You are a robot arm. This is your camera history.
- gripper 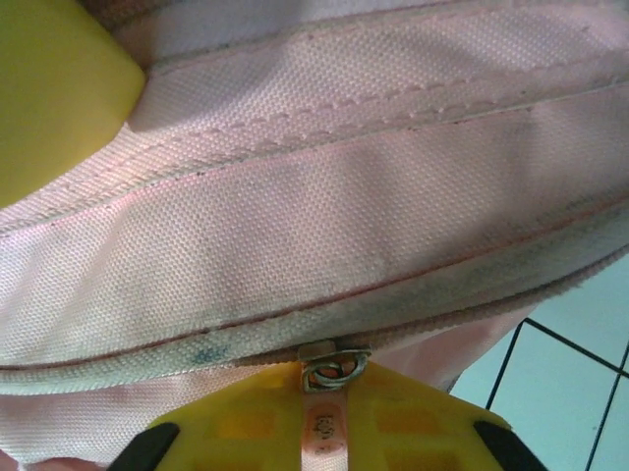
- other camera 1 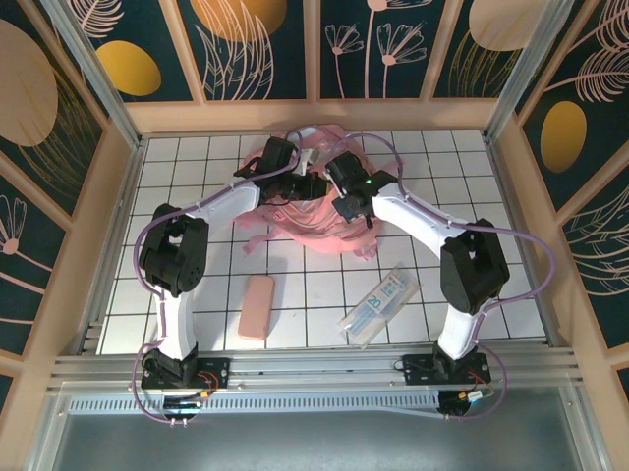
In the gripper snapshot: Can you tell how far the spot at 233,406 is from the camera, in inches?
2.8 inches
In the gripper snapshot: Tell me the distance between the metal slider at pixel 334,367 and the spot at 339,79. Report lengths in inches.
2.1 inches
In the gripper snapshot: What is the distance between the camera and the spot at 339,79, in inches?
2.6 inches
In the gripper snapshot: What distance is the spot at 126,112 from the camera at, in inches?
2.7 inches
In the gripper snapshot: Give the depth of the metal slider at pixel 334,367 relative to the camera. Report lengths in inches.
2.9 inches
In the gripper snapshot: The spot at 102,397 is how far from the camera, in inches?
4.5 inches
